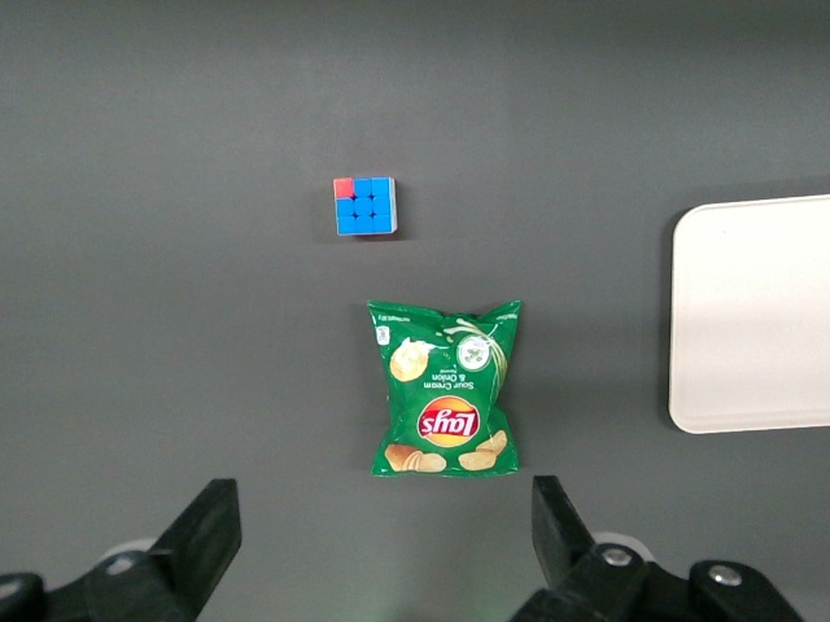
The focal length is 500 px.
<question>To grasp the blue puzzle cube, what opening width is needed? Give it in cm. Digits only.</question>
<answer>5.9</answer>
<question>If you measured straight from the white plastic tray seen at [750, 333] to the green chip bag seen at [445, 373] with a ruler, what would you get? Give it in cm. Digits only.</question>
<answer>35.2</answer>
